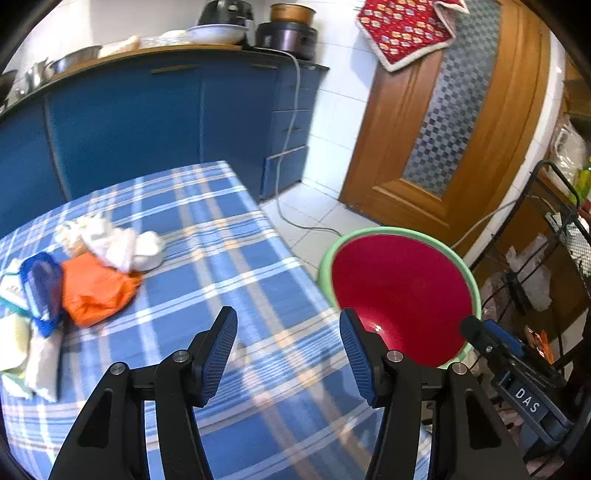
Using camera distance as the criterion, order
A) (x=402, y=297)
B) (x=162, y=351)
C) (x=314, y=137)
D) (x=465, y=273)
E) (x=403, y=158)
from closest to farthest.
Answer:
(x=162, y=351) → (x=465, y=273) → (x=402, y=297) → (x=403, y=158) → (x=314, y=137)

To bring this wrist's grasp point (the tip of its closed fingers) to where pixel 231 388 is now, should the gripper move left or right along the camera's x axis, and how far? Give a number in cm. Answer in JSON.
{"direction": "left", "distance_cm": 4.3}

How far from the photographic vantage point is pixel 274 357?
0.537 ft

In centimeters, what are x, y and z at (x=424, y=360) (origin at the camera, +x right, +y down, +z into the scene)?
(23.3, 18.7, 31.2)

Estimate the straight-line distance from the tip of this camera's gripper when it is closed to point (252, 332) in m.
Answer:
0.062

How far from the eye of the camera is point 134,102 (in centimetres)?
38.7

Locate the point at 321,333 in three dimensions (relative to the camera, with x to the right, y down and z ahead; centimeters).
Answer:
(2.7, 6.8, 18.3)

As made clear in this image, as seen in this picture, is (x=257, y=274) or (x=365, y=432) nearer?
(x=365, y=432)

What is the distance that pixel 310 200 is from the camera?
1.355 metres

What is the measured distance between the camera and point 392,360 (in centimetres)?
7.2

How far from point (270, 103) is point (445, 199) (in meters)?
0.988

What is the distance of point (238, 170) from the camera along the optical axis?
0.924m

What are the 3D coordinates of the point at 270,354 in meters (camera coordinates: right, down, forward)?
(-0.015, 0.079, 0.164)

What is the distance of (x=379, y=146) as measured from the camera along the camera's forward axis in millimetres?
1013

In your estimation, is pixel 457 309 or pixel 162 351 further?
pixel 457 309

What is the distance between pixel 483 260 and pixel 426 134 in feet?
2.380

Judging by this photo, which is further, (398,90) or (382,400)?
(398,90)

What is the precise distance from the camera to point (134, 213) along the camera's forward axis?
25.5cm

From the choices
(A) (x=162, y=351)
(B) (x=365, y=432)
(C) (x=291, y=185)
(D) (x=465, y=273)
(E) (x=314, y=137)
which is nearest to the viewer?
(B) (x=365, y=432)

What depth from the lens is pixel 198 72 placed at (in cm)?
48.2

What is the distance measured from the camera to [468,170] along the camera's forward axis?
822 millimetres

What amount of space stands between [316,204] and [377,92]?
74.5 centimetres

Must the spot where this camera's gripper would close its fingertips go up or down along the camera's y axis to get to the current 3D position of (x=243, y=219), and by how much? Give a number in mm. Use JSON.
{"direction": "up", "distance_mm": 75}

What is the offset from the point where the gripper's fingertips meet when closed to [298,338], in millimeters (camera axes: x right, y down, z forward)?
(7, 36, 47)

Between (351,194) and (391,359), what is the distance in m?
1.301

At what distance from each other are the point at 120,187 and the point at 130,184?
0.85 inches

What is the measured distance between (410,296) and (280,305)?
31.7 cm
